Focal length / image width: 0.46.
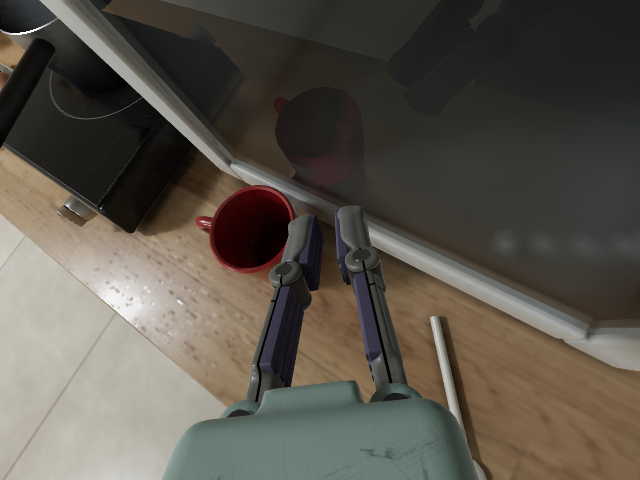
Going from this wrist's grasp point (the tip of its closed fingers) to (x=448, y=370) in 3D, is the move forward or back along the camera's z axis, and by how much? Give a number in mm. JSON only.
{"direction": "forward", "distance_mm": 130}

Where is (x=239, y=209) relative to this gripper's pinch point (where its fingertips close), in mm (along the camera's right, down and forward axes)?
(-77, -30, 148)

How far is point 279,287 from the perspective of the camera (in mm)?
102

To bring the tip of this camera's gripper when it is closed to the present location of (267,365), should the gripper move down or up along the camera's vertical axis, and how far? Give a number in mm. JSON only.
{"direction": "down", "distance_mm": 30}

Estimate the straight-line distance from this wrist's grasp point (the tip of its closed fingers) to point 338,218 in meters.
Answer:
0.012

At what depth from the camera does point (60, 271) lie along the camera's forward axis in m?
1.518

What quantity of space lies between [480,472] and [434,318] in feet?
0.387

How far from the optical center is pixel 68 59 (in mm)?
328

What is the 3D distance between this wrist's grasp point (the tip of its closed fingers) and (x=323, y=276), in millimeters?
190

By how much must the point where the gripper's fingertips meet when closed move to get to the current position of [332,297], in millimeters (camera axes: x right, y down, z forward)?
(9, 56, 178)

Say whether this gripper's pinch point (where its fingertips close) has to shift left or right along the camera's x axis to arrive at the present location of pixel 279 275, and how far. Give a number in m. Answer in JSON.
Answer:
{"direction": "left", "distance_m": 0.018}

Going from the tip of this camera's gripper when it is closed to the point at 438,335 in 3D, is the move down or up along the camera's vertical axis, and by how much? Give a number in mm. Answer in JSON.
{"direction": "down", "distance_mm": 82}

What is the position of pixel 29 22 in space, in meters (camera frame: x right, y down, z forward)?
(-0.348, -0.261, 0.365)

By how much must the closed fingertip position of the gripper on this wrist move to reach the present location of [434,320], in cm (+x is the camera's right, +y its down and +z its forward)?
(9.9, 7.0, 14.4)

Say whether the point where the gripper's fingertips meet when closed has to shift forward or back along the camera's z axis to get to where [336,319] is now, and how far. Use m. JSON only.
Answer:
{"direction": "forward", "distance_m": 0.171}

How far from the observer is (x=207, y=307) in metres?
0.336

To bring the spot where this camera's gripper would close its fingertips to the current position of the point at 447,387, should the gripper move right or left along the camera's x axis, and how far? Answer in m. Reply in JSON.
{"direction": "right", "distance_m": 0.104}

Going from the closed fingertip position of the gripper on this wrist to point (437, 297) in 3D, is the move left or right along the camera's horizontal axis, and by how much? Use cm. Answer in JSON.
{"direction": "right", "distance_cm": 10.6}
